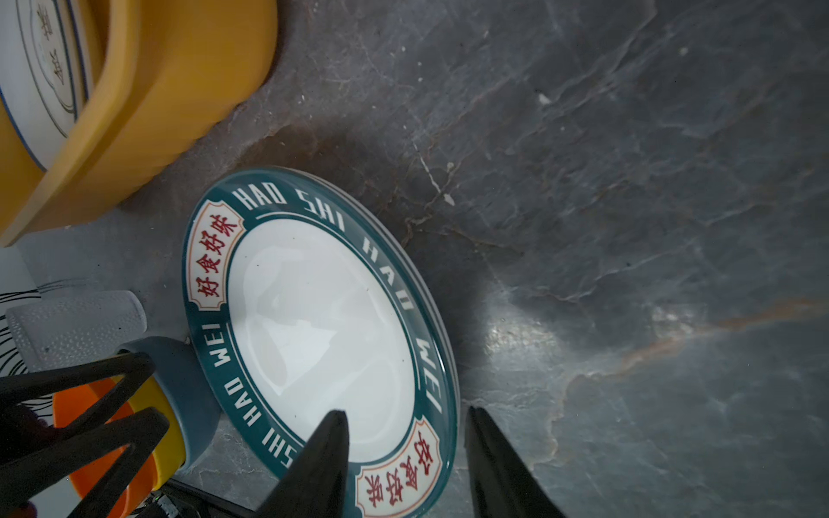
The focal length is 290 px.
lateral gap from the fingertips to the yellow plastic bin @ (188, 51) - left 7.7 centimetres
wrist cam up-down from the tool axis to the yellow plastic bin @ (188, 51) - up 10.3 centimetres
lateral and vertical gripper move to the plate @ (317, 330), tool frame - left 5.0 centimetres and down 2.7 centimetres
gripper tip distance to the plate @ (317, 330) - 9.4 centimetres
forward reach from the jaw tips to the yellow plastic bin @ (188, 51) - 6.6 centimetres
